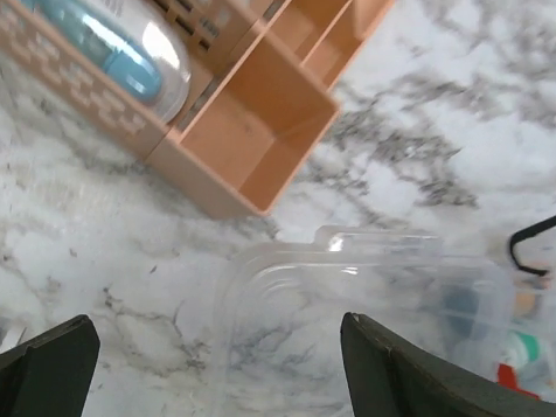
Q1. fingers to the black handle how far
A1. About 410 millimeters.

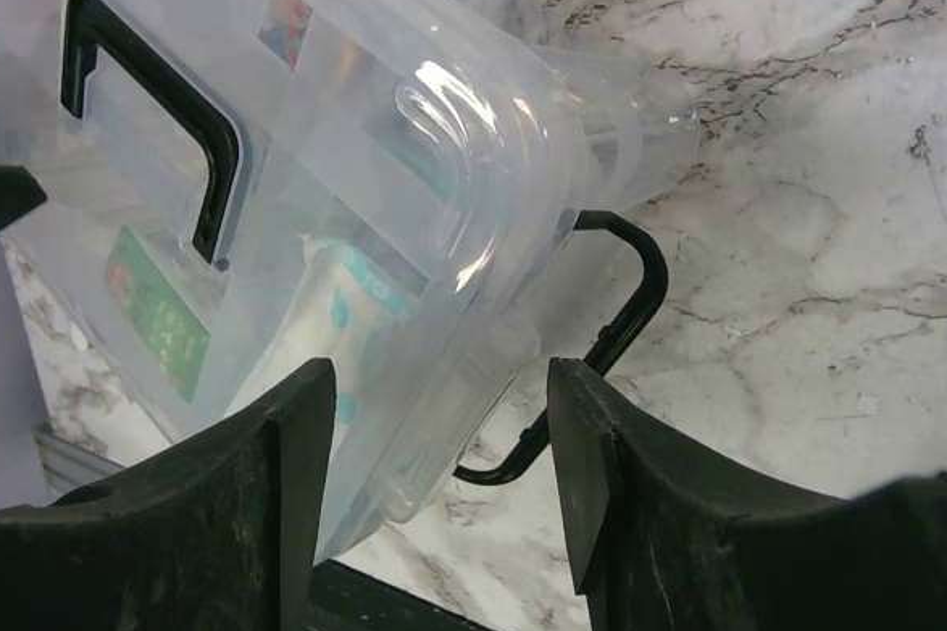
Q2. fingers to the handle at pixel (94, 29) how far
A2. About 138 millimeters.

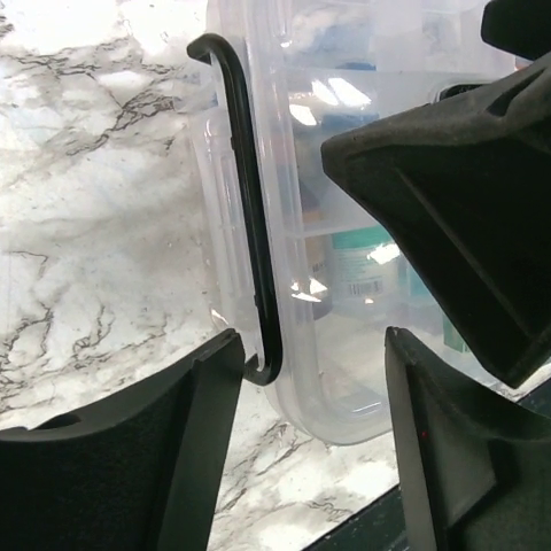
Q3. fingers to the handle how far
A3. About 93 millimeters.

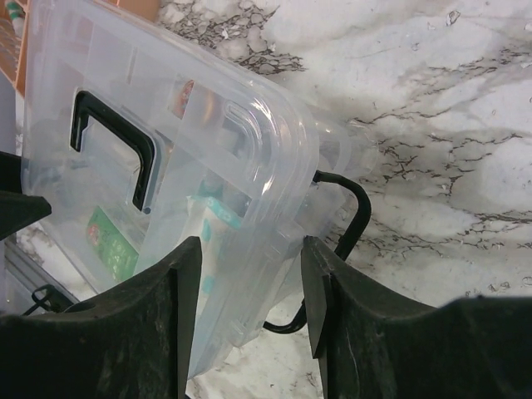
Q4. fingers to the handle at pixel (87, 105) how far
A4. About 130 millimeters.

